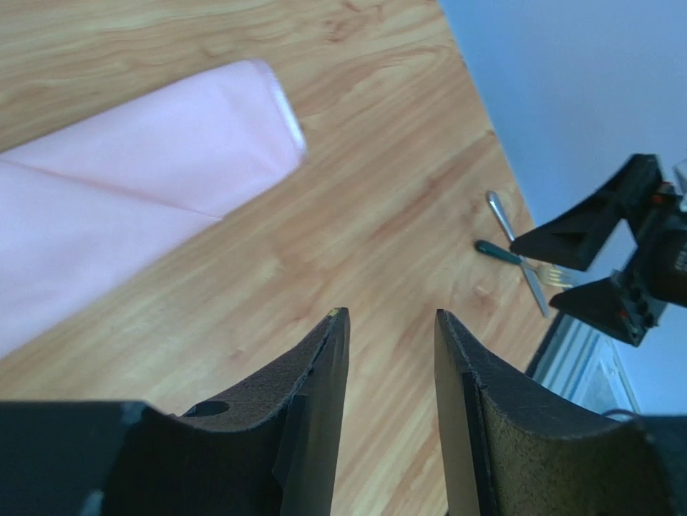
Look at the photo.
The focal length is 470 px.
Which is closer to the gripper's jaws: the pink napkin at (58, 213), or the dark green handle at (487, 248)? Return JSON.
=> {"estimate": "pink napkin"}
